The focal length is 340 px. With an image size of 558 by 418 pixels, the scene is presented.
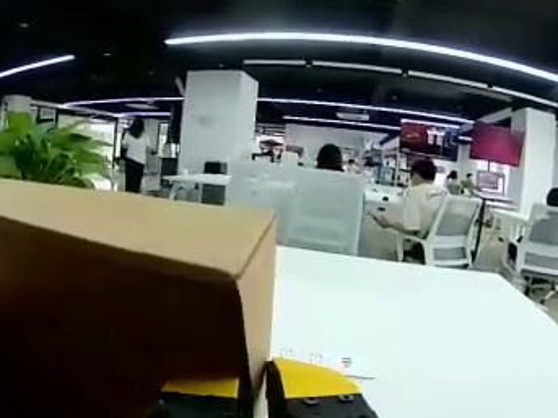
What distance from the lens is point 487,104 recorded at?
4.98 m

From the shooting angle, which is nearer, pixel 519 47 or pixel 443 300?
pixel 443 300

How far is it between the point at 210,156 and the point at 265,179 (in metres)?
3.97

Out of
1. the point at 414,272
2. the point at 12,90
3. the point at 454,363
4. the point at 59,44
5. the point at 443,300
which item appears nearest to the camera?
the point at 454,363

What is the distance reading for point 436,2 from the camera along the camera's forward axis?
2526mm

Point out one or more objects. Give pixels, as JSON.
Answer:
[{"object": "shoe box", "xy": [106, 345]}]

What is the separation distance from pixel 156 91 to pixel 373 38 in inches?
126.29

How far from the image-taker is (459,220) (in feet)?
7.80

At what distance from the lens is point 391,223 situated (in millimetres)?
2731

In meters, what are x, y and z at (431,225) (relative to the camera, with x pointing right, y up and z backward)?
(1.121, -0.120, -2.332)

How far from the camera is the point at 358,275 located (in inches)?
32.69

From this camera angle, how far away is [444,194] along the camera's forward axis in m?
2.40

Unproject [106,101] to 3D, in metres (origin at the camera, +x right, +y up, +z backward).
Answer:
(-2.606, 1.657, -4.581)

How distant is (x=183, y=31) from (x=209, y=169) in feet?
6.88

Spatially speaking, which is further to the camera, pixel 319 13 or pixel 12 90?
pixel 12 90

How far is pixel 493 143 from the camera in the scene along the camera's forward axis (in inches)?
114.18

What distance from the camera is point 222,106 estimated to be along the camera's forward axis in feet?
15.98

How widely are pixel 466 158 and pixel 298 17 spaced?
2.28 m
